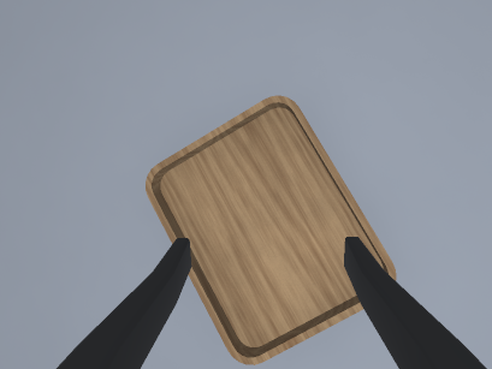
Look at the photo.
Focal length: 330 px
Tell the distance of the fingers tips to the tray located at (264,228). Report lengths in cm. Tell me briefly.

Around 6.2 centimeters, I'd say.

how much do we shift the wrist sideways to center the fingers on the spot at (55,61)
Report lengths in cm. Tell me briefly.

Probably 14.8 centimeters to the left.

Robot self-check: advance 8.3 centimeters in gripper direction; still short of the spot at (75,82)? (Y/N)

Y

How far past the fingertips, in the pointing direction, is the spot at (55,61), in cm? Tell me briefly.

11.5 centimeters in the pointing direction.

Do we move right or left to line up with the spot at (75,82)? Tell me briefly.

Left!

